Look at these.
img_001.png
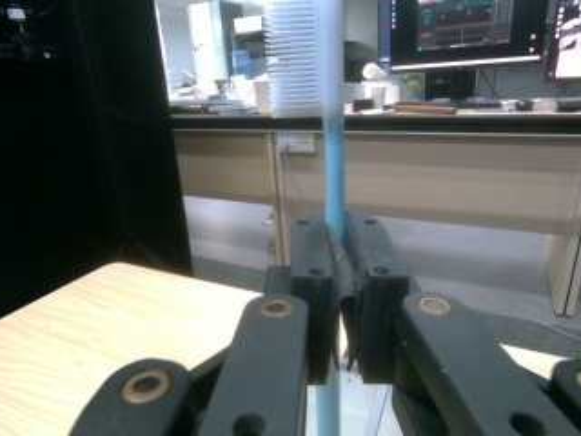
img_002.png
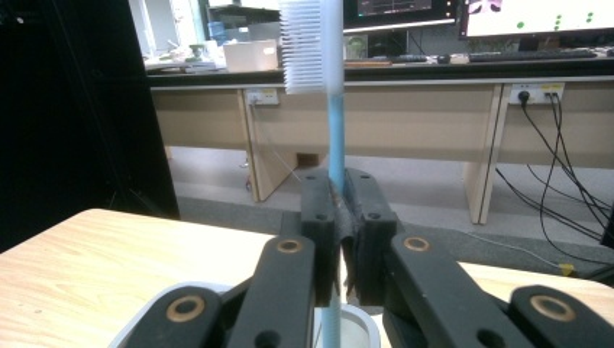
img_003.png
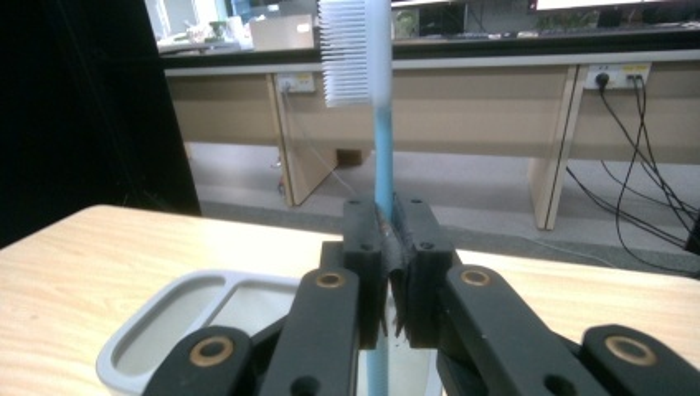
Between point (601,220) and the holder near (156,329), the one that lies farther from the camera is point (601,220).
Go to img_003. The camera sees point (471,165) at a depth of 2.19 metres.
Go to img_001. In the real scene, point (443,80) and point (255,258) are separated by 1.28 metres, point to point.
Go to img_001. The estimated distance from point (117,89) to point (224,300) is 1.12 metres.
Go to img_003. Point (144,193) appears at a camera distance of 1.41 metres.
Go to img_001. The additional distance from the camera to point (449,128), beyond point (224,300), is 0.47 metres.
